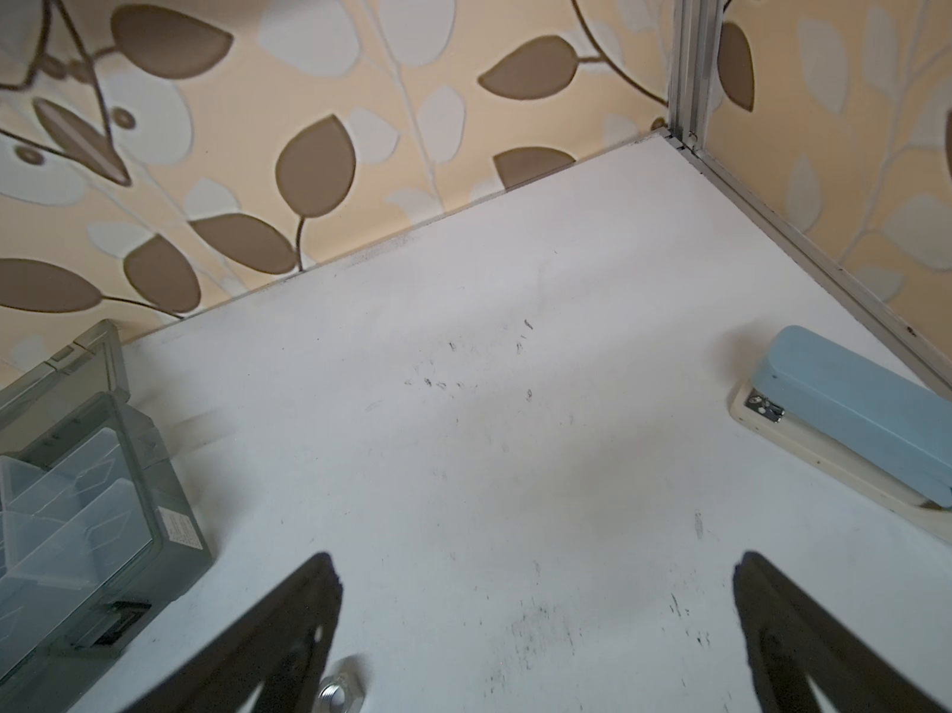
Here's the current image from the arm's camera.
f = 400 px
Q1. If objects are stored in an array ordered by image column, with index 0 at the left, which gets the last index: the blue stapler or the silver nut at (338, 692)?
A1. the blue stapler

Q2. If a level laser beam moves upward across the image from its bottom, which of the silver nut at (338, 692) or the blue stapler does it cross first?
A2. the silver nut

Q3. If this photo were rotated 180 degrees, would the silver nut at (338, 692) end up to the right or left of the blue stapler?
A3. right

